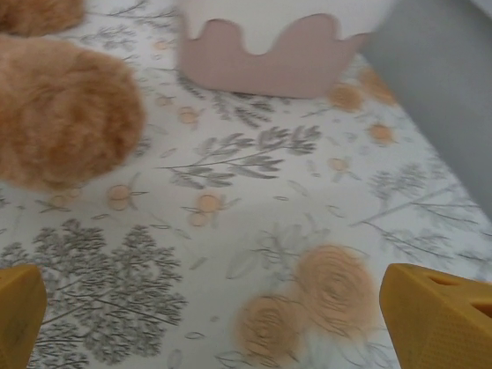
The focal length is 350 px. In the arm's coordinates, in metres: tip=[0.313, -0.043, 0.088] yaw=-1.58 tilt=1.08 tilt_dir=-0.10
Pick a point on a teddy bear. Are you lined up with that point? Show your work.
Teddy bear: pixel (42, 111)
Spot straight below the gripper: (188, 329)
Error right in the image ≈ -0.060 m
Error up in the image ≈ 0.057 m
Image right, in the arm's axes = (cos(yaw), sin(yaw)) = (cos(-1.58), sin(-1.58)) = (-0.009, -1.000)
Image up, in the arm's axes = (-sin(yaw), cos(yaw)) = (1.000, -0.009)
Move = error right × image right + error up × image up = -0.060 × (-0.009, -1.000) + 0.057 × (1.000, -0.009) = (0.058, 0.059) m
Goal = tip + move = (0.313, -0.043) + (0.058, 0.059) = (0.371, 0.016) m
Length of the move = √(0.058² + 0.059²) = 0.083 m
Lined up (within 0.02 m)? 0.083 ≥ 0.02, so no
